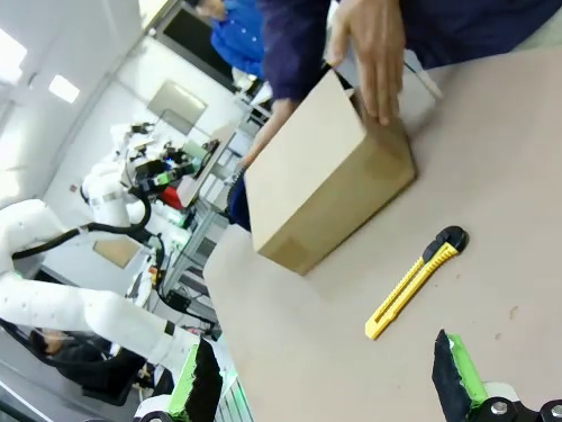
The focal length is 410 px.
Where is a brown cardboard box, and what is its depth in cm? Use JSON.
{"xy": [334, 165], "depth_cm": 50.3}
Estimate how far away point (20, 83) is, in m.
2.62
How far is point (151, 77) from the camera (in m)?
5.41
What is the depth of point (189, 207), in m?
2.49
